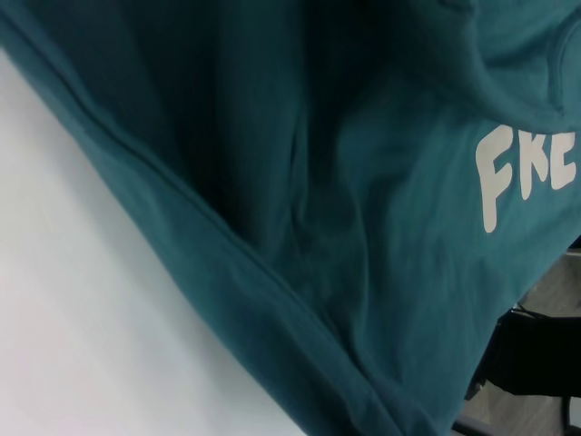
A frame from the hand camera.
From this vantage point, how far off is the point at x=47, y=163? roughly 0.188m
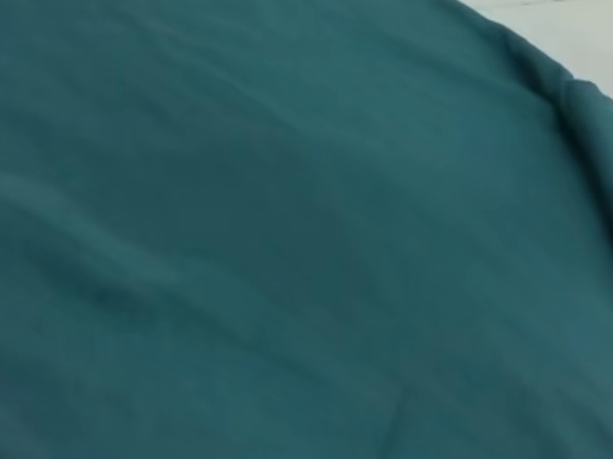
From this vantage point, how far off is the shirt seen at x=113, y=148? roughly 0.413m
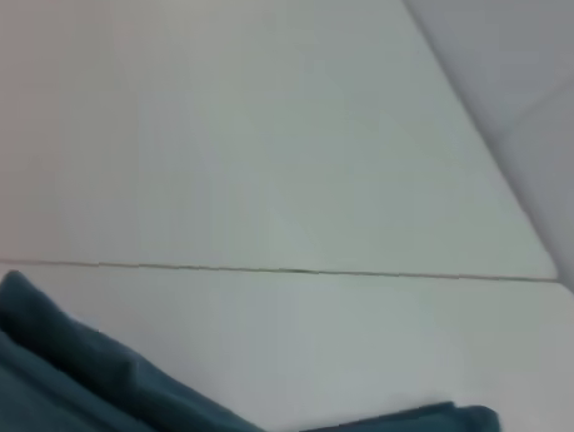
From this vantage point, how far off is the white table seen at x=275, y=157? roughly 0.653m
